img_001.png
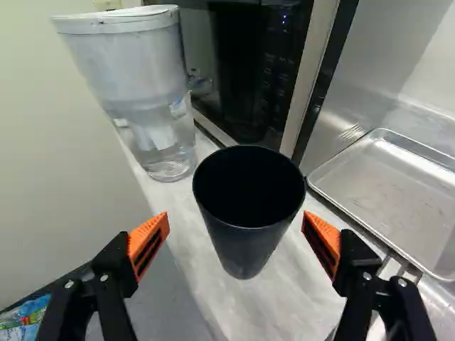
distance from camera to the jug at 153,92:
217 millimeters
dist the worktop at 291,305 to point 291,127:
221 millimeters
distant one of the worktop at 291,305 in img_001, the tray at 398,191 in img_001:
the tray
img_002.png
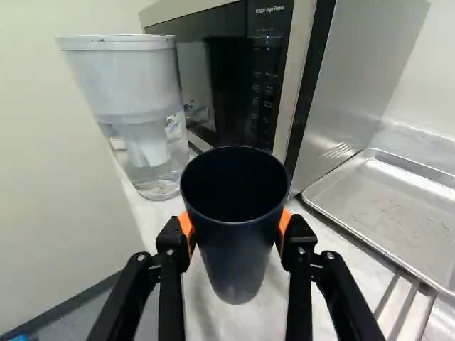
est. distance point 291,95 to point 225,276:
187 millimeters
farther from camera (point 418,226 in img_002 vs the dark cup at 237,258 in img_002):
point 418,226 in img_002
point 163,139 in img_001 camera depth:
288 millimeters
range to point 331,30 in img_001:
132 millimeters
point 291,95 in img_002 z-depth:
179 millimeters
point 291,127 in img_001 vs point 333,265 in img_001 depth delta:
84 millimeters
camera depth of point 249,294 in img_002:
180 millimeters
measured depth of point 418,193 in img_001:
329 millimeters
